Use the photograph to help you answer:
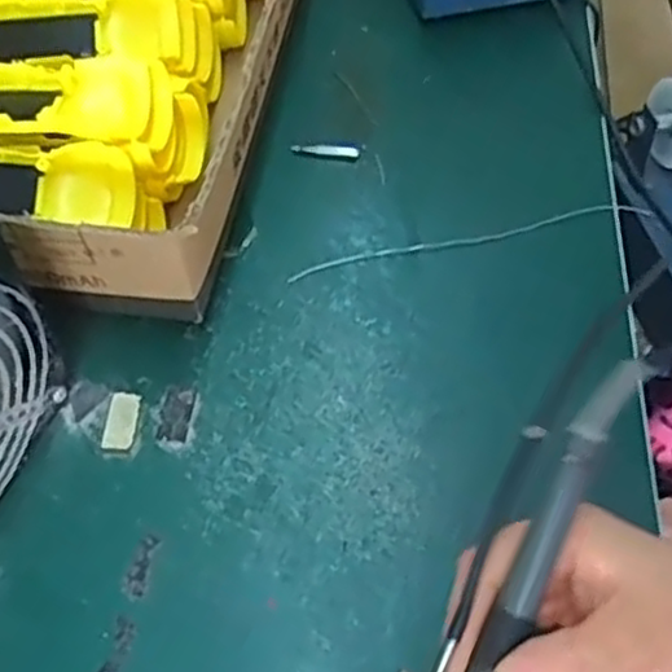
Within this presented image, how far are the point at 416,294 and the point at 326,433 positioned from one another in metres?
0.096

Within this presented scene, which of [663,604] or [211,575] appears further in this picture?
[211,575]

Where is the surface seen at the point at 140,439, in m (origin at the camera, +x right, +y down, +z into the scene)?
(-0.096, 0.051, 0.436)

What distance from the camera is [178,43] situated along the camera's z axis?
51.9 centimetres

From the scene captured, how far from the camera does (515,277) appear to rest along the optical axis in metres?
0.489

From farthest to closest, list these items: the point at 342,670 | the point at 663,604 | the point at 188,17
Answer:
the point at 188,17 > the point at 342,670 > the point at 663,604

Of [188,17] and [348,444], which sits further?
[188,17]

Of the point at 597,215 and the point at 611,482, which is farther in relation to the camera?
the point at 597,215

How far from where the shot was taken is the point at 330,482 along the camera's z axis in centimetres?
42.2

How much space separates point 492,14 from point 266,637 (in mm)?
442

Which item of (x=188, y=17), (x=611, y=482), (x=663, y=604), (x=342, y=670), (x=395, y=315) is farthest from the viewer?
(x=188, y=17)

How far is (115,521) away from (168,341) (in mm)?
99

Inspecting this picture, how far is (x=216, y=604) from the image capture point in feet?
1.291

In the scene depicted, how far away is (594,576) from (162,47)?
1.275 feet

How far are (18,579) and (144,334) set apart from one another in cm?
13.4

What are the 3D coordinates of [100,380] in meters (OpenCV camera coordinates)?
(-0.121, 0.022, 0.453)

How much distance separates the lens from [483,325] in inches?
18.62

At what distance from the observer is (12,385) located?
38.9 cm

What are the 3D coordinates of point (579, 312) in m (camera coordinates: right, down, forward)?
(0.134, -0.013, 0.475)

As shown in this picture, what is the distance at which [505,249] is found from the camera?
0.499 m

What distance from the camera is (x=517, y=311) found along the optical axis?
0.478 metres

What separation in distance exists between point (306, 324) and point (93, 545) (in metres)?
0.153

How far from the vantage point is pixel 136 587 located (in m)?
0.397
